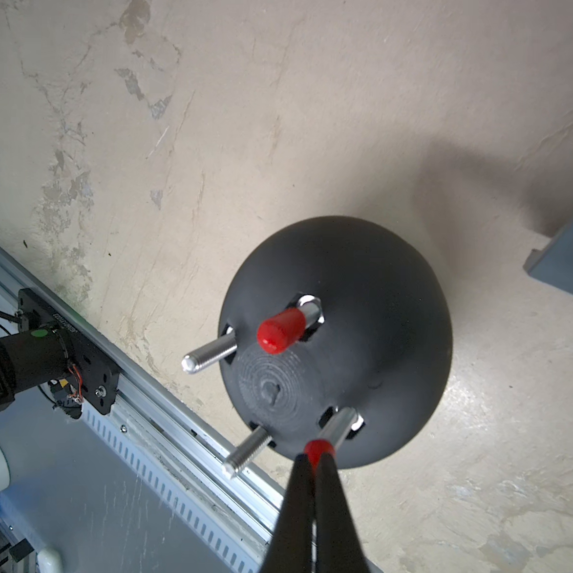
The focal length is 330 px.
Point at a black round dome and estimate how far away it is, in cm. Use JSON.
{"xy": [369, 363], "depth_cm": 12.1}
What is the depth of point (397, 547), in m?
0.257
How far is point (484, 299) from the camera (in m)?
0.198
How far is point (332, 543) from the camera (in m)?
0.064
